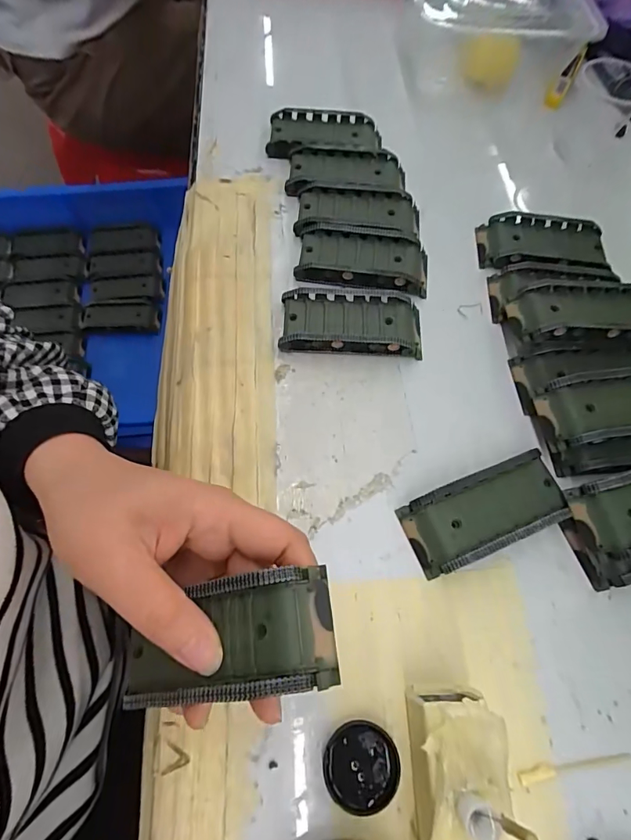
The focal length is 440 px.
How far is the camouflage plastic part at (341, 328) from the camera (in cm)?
30.6
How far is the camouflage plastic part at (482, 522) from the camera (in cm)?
25.9
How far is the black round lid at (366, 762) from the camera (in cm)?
21.2
